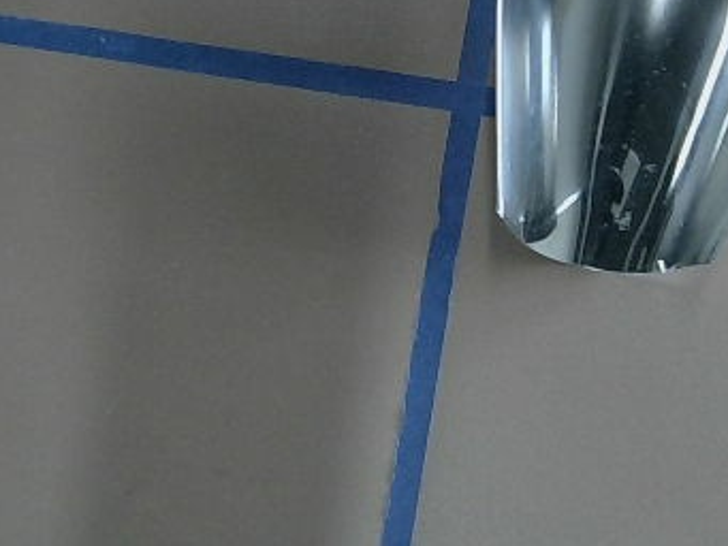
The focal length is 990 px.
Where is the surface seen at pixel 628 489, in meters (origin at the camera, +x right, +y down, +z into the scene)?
(0.088, 0.072, 0.333)

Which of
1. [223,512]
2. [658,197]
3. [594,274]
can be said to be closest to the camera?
[658,197]

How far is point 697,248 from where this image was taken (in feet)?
0.993

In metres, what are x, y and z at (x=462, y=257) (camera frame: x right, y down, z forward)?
(0.033, -0.005, 0.332)

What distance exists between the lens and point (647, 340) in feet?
1.076

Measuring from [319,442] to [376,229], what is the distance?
7.5cm

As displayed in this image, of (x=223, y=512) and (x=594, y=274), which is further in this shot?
(x=223, y=512)

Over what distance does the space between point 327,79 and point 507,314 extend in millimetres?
100

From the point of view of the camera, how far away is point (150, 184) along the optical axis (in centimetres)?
34.1

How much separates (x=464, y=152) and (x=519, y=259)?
4.0 centimetres

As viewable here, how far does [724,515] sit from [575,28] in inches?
6.61

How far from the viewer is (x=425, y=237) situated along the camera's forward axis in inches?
13.11

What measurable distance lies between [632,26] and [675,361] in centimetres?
11.2

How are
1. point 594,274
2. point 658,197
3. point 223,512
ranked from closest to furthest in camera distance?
point 658,197 → point 594,274 → point 223,512

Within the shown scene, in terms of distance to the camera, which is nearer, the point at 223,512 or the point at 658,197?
the point at 658,197

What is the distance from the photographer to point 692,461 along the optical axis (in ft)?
1.083

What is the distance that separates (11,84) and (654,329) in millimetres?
235

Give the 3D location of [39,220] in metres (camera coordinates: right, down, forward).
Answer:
(-0.113, -0.018, 0.347)

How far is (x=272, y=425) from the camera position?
13.56 inches

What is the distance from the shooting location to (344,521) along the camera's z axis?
1.131 feet

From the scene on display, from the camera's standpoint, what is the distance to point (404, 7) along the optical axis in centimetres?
32.6

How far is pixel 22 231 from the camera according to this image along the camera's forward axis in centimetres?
34.8

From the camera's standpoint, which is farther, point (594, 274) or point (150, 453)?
point (150, 453)
